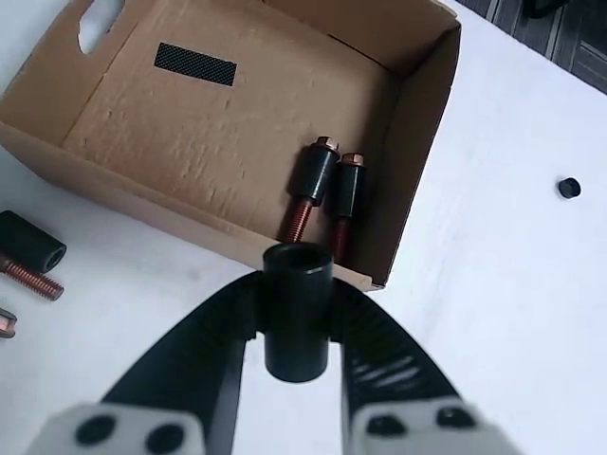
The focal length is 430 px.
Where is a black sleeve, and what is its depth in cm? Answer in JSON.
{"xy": [299, 332], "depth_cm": 12.5}
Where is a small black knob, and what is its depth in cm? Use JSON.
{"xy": [568, 188], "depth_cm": 33.7}
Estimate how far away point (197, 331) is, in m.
0.107
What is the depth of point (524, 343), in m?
0.298
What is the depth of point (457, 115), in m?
0.331
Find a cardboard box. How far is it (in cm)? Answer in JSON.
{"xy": [422, 133], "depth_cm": 25.5}
